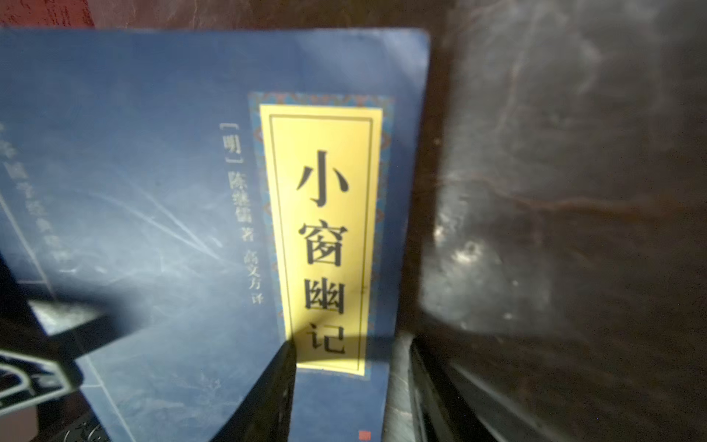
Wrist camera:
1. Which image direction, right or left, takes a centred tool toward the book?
left
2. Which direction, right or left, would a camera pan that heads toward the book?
left
